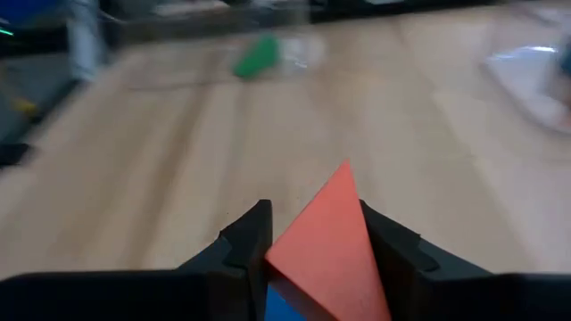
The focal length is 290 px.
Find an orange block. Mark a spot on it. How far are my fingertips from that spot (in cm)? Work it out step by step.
Where the fingertips would meet: pixel (315, 211), depth: about 10.9 cm
Orange block: pixel (319, 258), depth: about 7.4 cm
Forward = object depth - fingertip depth = 7.4 - 10.9 = -3.5 cm
Right of the fingertips: about -0.2 cm
Down from the fingertips: about 0.6 cm
Total distance = sqrt(forward^2 + right^2 + down^2) = sqrt((-3.5)^2 + (-0.2)^2 + 0.6^2) = 3.6 cm
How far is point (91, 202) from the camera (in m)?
0.228
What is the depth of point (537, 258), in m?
0.162
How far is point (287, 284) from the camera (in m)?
0.073
